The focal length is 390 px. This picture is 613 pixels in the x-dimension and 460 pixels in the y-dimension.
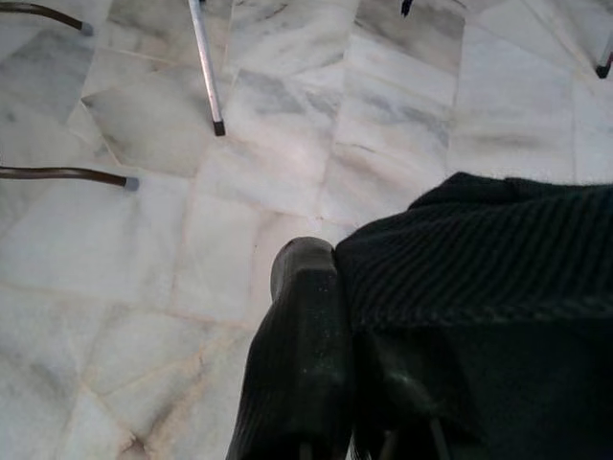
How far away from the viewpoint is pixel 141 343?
68.2 cm

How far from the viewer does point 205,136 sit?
2.816 feet

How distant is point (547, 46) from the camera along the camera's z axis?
1.103 metres

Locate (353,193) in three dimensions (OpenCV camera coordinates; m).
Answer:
(0.090, -0.086, 0.850)

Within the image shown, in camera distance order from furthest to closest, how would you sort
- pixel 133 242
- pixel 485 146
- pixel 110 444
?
1. pixel 485 146
2. pixel 133 242
3. pixel 110 444

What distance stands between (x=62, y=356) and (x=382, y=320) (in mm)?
779

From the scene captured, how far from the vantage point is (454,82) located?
1008 mm

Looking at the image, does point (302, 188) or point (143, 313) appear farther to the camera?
point (302, 188)

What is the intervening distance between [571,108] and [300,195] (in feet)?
2.561

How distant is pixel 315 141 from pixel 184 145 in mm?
293

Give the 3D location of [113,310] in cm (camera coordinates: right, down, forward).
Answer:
(-36.4, 14.3, 69.8)

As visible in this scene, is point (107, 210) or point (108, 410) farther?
point (107, 210)

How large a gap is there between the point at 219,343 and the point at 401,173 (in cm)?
53.4

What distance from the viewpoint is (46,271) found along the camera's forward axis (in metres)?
0.732

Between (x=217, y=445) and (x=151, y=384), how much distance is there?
0.151m

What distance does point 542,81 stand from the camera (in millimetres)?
1048

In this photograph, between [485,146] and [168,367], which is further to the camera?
[485,146]

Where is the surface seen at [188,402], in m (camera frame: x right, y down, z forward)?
(-0.212, 0.288, 0.653)

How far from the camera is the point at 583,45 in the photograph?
3.680ft

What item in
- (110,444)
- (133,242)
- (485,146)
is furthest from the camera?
(485,146)

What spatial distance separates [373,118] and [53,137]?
0.721 m

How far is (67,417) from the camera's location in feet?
2.052

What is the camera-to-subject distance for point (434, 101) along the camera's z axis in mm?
977
